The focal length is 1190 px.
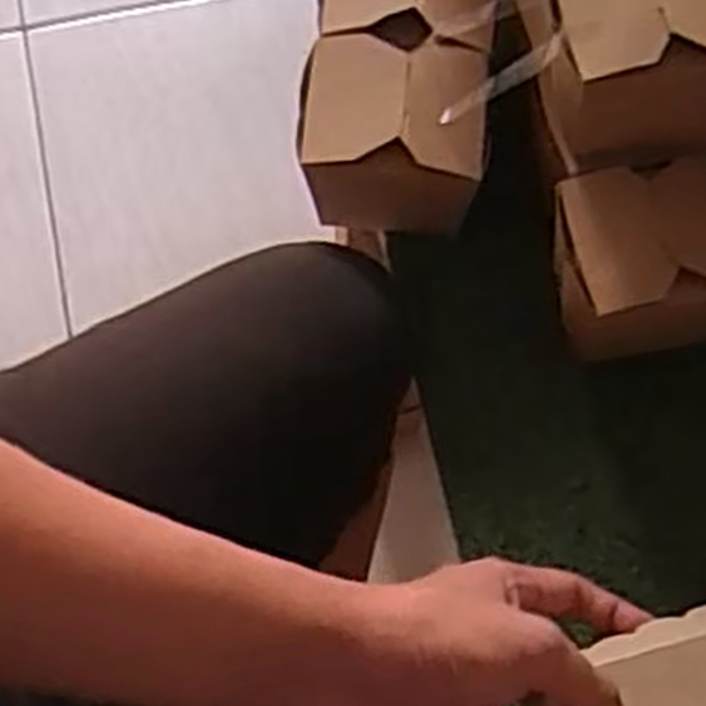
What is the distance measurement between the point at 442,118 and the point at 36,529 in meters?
0.34

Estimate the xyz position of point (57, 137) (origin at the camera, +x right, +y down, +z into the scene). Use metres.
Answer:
(-0.312, -0.228, 1.285)

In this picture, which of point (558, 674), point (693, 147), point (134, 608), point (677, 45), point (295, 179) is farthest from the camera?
point (295, 179)

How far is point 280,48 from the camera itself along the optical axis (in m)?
1.31

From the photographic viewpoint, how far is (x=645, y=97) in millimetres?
577

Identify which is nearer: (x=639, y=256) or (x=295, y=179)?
(x=639, y=256)

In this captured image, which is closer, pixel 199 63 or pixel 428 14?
pixel 428 14

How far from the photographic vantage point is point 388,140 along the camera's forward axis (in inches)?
24.72

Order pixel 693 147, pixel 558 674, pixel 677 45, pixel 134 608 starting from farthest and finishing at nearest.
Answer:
pixel 693 147 → pixel 677 45 → pixel 558 674 → pixel 134 608

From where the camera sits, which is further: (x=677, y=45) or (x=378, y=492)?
(x=378, y=492)

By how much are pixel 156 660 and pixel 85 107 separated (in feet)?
3.22

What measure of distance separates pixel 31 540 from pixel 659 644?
27.5cm

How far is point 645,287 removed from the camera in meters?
0.59

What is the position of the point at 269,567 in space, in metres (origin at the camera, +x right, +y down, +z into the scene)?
(-0.031, 0.080, 0.445)

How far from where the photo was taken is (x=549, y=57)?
591 mm

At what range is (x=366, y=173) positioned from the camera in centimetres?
64.1

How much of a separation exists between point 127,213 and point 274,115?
0.19 m

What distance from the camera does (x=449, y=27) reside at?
2.111 feet

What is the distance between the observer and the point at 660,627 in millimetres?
529

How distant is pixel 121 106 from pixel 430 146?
75.2 centimetres

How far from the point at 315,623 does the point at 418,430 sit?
666mm

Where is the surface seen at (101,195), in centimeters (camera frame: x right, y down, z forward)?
(-26.0, -16.3, 125.7)

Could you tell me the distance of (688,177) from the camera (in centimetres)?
62.6
